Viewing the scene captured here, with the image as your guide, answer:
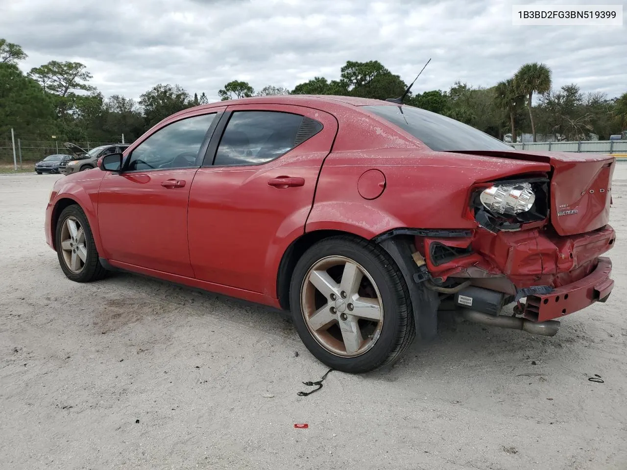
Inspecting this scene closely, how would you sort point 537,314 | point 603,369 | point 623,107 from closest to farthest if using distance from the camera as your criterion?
1. point 537,314
2. point 603,369
3. point 623,107

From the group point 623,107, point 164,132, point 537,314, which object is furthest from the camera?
point 623,107

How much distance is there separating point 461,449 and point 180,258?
2313mm

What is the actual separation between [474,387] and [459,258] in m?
0.79

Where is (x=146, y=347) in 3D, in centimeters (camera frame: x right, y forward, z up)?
(-110, 332, -75)

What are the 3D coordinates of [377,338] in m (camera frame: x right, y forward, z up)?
(0.35, 2.72, -0.56)

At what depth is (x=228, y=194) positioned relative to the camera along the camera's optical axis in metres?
3.28

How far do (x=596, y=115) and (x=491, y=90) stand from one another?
14904 millimetres

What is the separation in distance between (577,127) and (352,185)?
58103 mm

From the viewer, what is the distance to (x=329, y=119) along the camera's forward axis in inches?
121

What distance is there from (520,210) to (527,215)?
108 mm

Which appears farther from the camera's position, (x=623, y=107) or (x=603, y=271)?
(x=623, y=107)

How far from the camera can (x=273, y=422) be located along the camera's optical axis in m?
2.44

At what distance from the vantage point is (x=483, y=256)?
2490mm

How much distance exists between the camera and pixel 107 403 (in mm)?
2609

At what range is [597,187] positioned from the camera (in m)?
2.77

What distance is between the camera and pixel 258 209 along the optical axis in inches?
123

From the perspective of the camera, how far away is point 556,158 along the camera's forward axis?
246 cm

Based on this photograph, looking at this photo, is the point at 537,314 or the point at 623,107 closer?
the point at 537,314

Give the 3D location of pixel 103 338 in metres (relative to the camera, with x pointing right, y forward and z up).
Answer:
(-1.46, 3.49, -0.72)

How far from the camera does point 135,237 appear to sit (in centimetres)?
401

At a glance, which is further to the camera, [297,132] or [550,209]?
[297,132]

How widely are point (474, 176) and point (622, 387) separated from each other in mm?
1485
